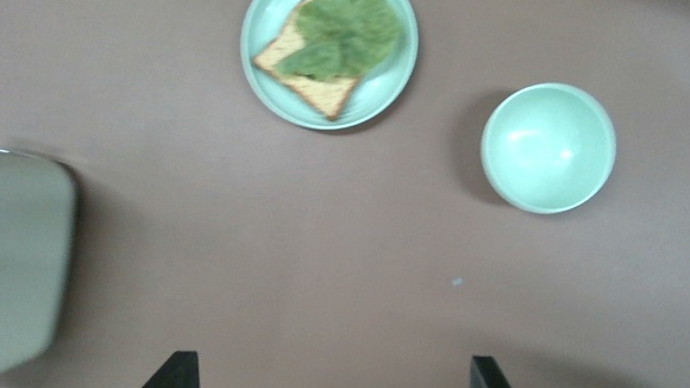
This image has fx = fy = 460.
Input: The light-blue cup - right of the hand or not? (yes/no)
Output: yes
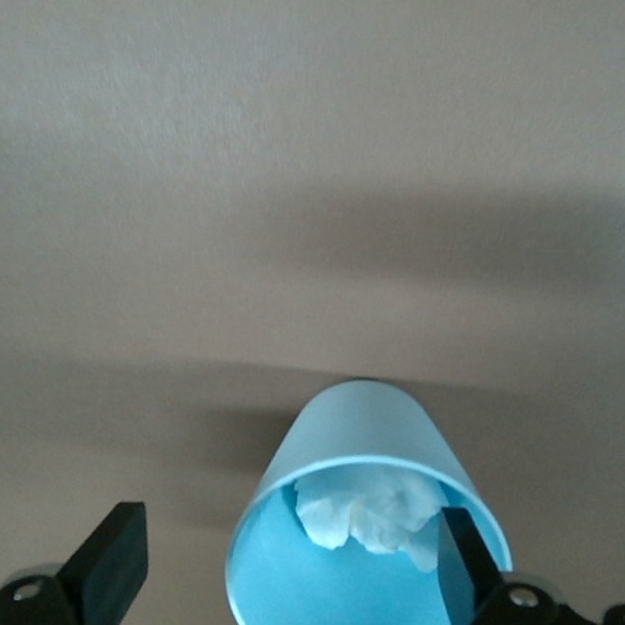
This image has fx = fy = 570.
Input: The light-blue cup - right of the hand or not? (yes/no)
Output: yes
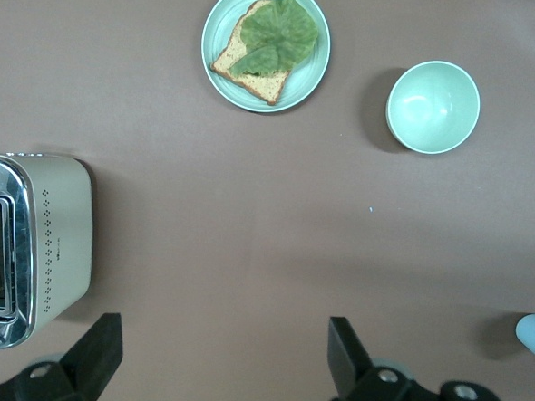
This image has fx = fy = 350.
Input: The cream toaster - right of the hand or not? (yes/no)
Output: no
